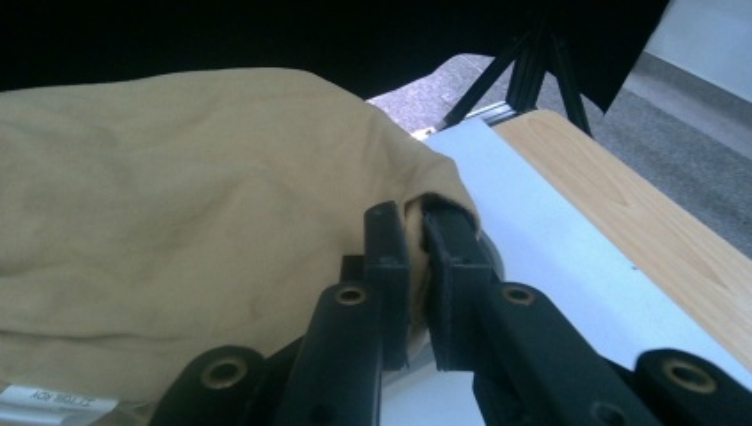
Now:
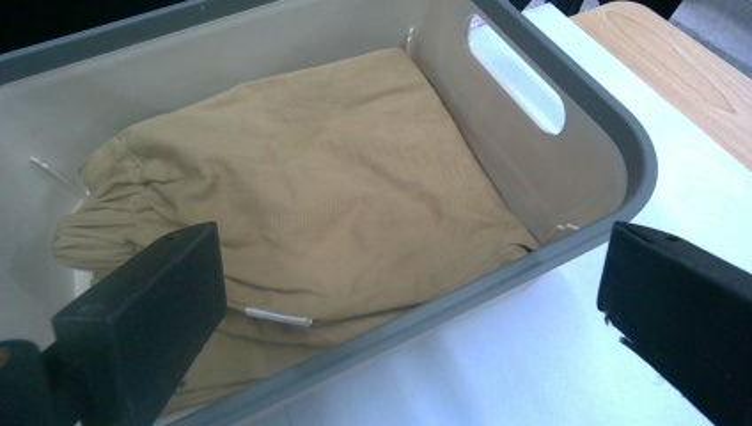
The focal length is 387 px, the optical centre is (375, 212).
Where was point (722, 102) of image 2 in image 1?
[617, 195]
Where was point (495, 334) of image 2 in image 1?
[418, 408]
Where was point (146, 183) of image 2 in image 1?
hidden
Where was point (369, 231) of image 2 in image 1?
hidden
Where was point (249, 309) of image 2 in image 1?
hidden
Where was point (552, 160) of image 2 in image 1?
hidden
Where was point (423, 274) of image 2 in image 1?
hidden
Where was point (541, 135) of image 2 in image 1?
hidden
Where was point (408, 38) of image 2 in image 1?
hidden
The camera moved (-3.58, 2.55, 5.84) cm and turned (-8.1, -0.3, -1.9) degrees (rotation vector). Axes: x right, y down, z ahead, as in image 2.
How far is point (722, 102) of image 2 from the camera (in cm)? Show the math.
Same point in image 1: (617, 195)
Lens distortion: small
Without the rotation = (617, 195) rotated by (8.1, 0.3, 1.9) degrees = (625, 148)
Parallax in x = 625 - 722 = -97 px
Pixels from centre = 625 - 375 = 250 px
Depth = (focal length * move right - pixels from centre * move ahead) / parallax = (387 * (-3.58) - 250 * 5.84) / (-97) = (-1385.46 - 1460) / (-97) = -2845.46 / (-97) = 29.3 cm
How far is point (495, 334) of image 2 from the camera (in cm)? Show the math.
Same point in image 1: (418, 408)
Lens distortion: small
Without the rotation = (418, 408) rotated by (8.1, 0.3, 1.9) degrees = (412, 345)
Parallax in x = 412 - 495 = -83 px
Pixels from centre = 412 - 375 = 37 px
Depth = (focal length * move right - pixels from centre * move ahead) / parallax = (387 * (-3.58) - 37 * 5.84) / (-83) = (-1385.46 - 216.08) / (-83) = -1601.54 / (-83) = 19.3 cm
